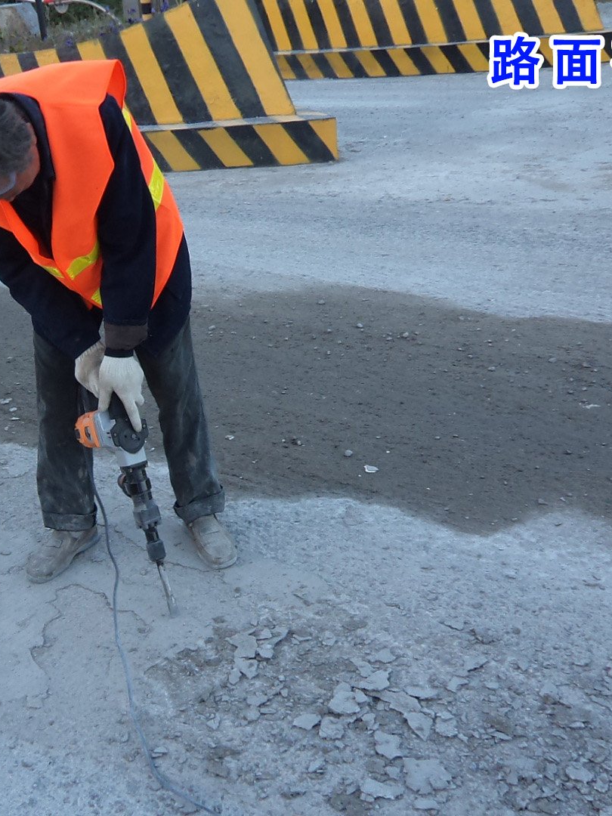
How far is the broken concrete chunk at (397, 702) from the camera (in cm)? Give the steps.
Edge pixels: (378, 692), (422, 712)
Physical size ≈ 12.0 cm
Size in pixels = √((422 − 378)² + (712 − 692)²) = 48 px
Focal length ≈ 990 px
Distance = focal length × physical size ÷ size in pixels = 990 × 12.0 ÷ 48 = 247.5 cm
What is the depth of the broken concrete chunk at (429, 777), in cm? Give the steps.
Edge pixels: (404, 775), (450, 776)
Physical size ≈ 10.4 cm
Size in pixels = √((450 − 404)² + (776 − 775)²) = 46 px
Distance = focal length × physical size ÷ size in pixels = 990 × 10.4 ÷ 46 = 223.8 cm
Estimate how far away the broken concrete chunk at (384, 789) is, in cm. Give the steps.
Edge pixels: (360, 782), (402, 793)
Physical size ≈ 9.8 cm
Size in pixels = √((402 − 360)² + (793 − 782)²) = 43 px
Distance = focal length × physical size ÷ size in pixels = 990 × 9.8 ÷ 43 = 225.6 cm
